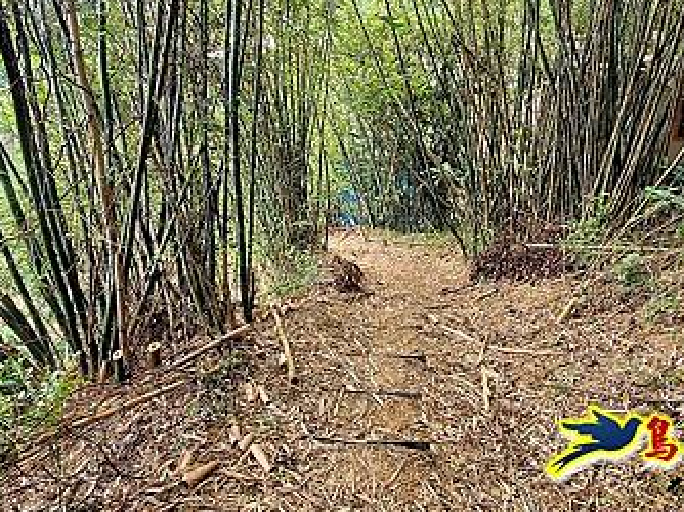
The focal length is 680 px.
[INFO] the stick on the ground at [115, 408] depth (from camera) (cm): 315
